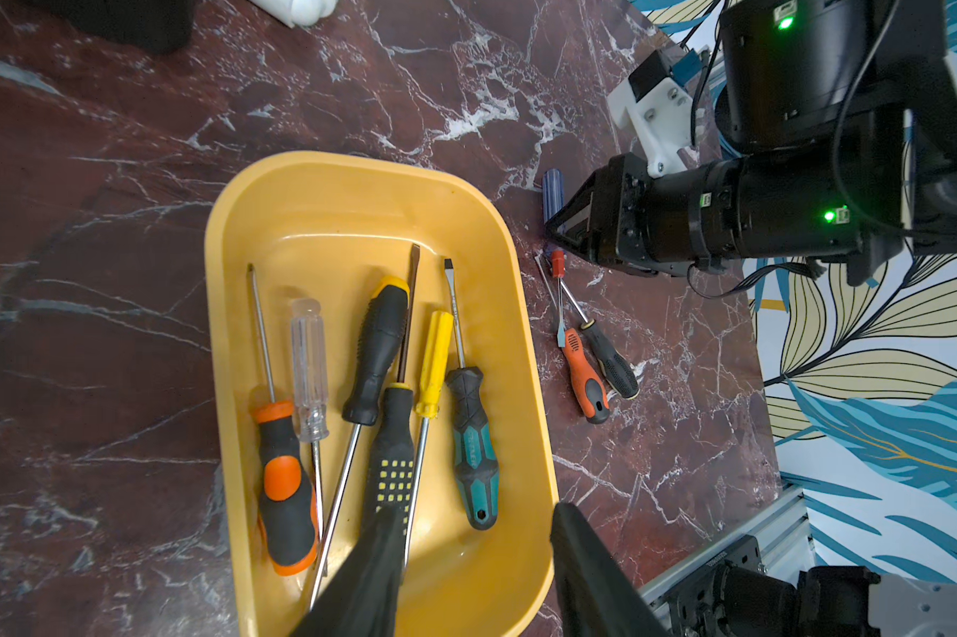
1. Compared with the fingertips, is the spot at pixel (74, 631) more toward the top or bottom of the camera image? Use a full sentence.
The spot at pixel (74, 631) is nearer the bottom of the camera image than the fingertips.
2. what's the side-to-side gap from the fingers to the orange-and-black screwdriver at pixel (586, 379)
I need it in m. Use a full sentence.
The left-right offset of the orange-and-black screwdriver at pixel (586, 379) with respect to the end effector is 0.098m to the right.
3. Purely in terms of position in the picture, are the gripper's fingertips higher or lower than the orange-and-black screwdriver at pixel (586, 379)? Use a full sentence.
In the picture, the gripper's fingertips appear lower than the orange-and-black screwdriver at pixel (586, 379).
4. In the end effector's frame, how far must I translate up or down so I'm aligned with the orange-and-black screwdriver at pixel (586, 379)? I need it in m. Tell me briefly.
It's 0.103m down in the gripper's frame.
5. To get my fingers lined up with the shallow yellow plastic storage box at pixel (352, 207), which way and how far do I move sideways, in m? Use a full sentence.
The sideways correction needed to align the end effector with the shallow yellow plastic storage box at pixel (352, 207) is 0.074m to the left.
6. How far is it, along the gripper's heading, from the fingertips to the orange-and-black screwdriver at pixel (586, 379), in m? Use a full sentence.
The forward offset of the orange-and-black screwdriver at pixel (586, 379) from the gripper's fingertips along the approach axis is 0.198m.
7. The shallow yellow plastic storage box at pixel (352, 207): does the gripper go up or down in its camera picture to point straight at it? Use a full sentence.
To be aimed dead at the shallow yellow plastic storage box at pixel (352, 207), I should move in my camera view up.
